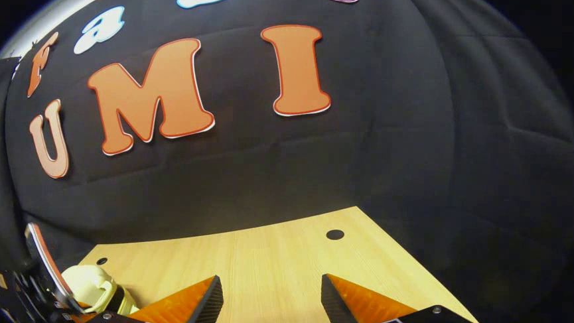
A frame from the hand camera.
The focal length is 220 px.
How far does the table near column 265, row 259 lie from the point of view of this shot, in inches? 20.0
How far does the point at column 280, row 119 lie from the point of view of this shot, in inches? 22.6
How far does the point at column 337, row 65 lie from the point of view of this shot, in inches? 21.8
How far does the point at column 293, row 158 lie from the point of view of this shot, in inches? 24.5
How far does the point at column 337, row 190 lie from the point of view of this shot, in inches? 27.2
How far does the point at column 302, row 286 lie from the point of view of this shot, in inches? 15.7
